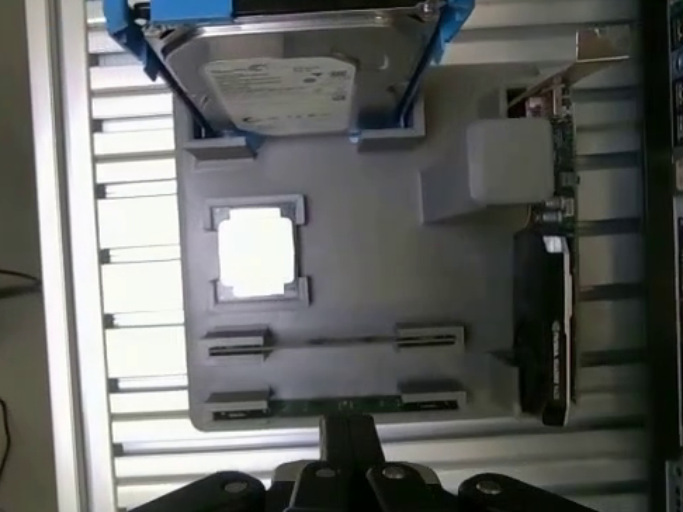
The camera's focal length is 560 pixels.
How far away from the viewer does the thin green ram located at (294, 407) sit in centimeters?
Around 32.1 centimeters.
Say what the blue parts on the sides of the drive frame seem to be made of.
They seem to be made of plastic.
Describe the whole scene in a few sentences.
A gray tray with raised holders sits on a ribbed, light-colored surface, and computer parts are slotted into it. A hard drive in a blue-edged frame is at the top, a bright square chip is on the left, thin memory sticks are near the bottom, and a dark graphics card stands on the right. The black fingers of a gripper reach in from the bottom edge.
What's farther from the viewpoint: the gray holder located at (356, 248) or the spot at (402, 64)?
That would be the gray holder located at (356, 248).
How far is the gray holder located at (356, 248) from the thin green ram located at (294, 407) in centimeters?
About 9.9 centimeters, straight-line.
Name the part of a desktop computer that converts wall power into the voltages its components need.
The power supply unit does that.
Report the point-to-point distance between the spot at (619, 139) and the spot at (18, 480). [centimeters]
About 136.1 centimeters, straight-line.
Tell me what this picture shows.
It shows a gripper's view looking down at a gray tray that holds several computer components.
